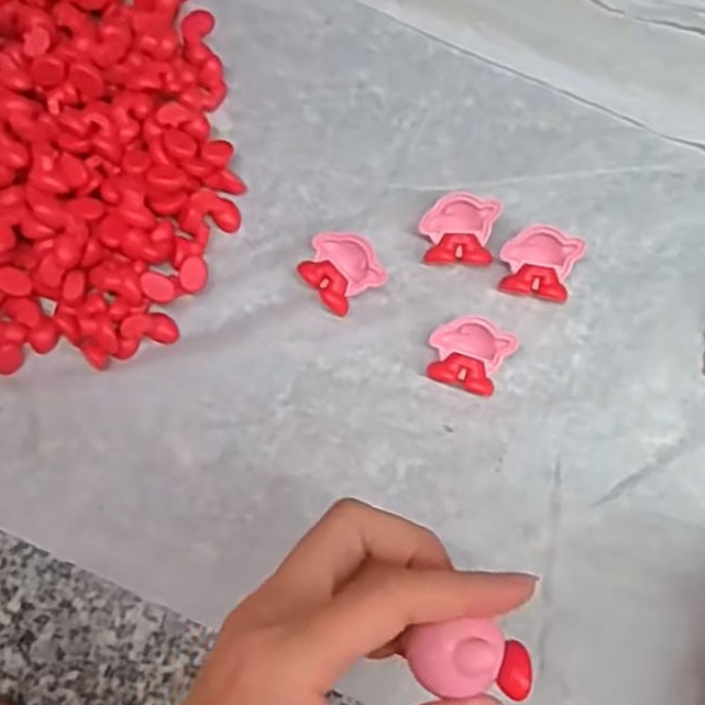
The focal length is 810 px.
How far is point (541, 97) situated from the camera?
42.2 centimetres

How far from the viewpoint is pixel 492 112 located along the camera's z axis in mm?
421

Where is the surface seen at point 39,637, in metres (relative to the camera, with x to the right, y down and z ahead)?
(-0.138, 0.126, 0.354)

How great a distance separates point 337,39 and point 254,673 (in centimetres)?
33.1

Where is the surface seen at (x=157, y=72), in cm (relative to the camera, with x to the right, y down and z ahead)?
(-9.4, -13.5, 40.2)

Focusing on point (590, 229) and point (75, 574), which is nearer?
point (75, 574)

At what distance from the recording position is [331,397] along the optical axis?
1.246ft

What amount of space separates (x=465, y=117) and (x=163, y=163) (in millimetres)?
153

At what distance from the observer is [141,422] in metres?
0.379

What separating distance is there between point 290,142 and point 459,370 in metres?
0.146

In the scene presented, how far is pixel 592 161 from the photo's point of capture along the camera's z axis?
41.0 cm

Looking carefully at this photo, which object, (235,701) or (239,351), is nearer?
(235,701)

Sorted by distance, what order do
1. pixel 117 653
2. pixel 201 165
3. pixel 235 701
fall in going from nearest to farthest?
pixel 235 701, pixel 117 653, pixel 201 165

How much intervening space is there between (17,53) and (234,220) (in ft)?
0.396

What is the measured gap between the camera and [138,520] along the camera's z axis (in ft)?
1.193

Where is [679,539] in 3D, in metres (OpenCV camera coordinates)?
(0.148, 0.085, 0.362)

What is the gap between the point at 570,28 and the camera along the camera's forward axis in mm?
417

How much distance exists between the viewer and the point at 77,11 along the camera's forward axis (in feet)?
1.326

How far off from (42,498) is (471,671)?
23.0 centimetres

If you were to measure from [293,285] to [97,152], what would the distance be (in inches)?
4.23

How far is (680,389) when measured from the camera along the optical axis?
0.380m

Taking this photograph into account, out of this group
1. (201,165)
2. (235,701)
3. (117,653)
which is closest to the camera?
(235,701)

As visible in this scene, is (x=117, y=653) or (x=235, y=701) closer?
(x=235, y=701)
